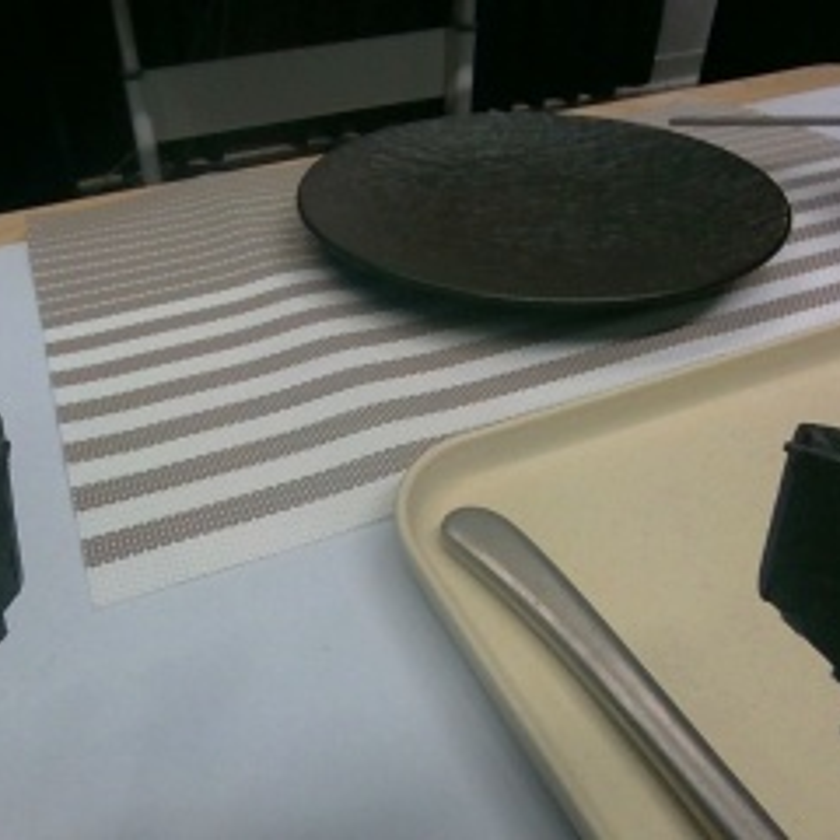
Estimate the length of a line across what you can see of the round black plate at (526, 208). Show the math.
Real size ≈ 20.1 cm
Opposite edges: (299, 191), (787, 226)
Size in pixels = √((787 − 299)² + (226 − 191)²) = 489 px
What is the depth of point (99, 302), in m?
0.322
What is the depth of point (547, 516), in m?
0.209
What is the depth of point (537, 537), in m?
0.203
